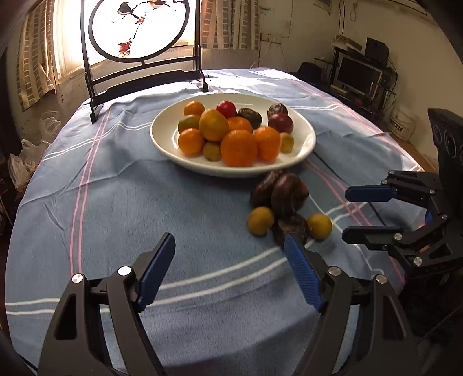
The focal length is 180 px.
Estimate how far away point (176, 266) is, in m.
0.14
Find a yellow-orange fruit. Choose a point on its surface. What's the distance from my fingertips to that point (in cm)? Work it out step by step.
Where the fingertips would meet: pixel (229, 236), depth ~ 13.1 cm
Yellow-orange fruit: pixel (260, 221), depth ~ 15.6 cm
Forward = object depth - fingertip depth = 15.6 - 13.1 = 2.5 cm
Right of the fingertips ~ 2.8 cm
Down from the fingertips ~ -0.6 cm
Distance = sqrt(forward**2 + right**2 + down**2) = sqrt(2.5**2 + 2.8**2 + (-0.6)**2) = 3.8 cm
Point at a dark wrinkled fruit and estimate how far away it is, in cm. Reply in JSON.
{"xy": [292, 228], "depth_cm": 15.1}
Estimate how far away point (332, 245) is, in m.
0.15
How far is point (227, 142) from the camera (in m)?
0.20
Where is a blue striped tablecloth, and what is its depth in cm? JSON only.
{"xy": [116, 208], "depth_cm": 17.8}
